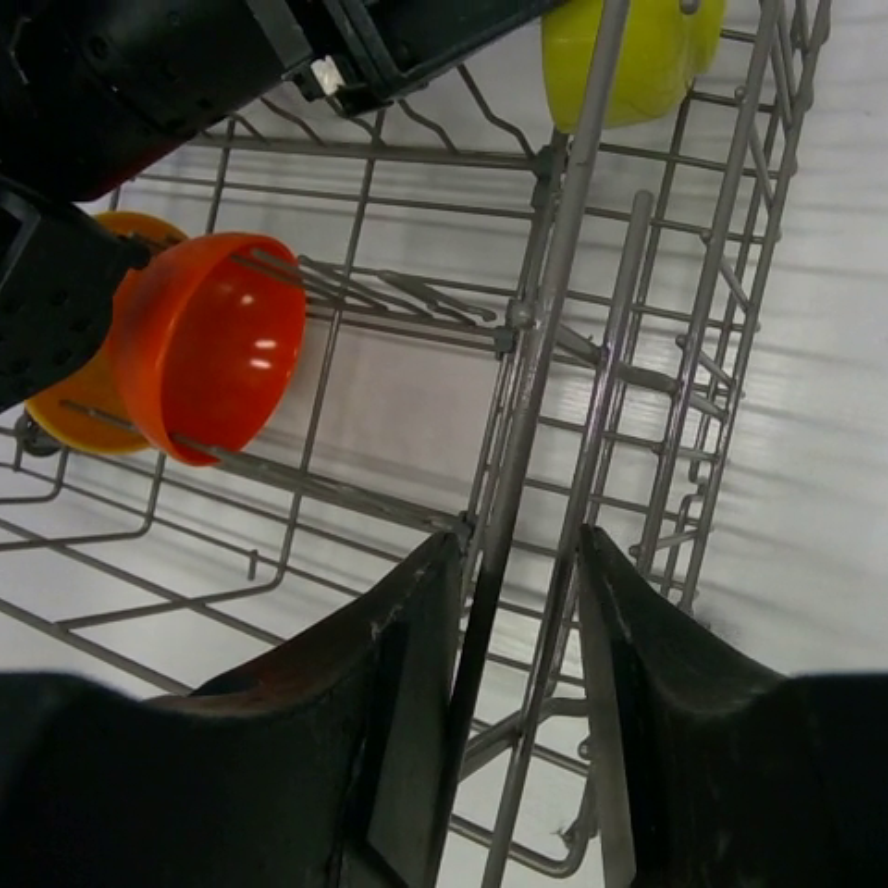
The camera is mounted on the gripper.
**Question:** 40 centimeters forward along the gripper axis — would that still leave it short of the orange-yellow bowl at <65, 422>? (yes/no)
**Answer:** no

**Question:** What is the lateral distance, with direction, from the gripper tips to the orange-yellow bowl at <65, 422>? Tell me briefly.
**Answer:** Just about 23.0 centimeters to the left.

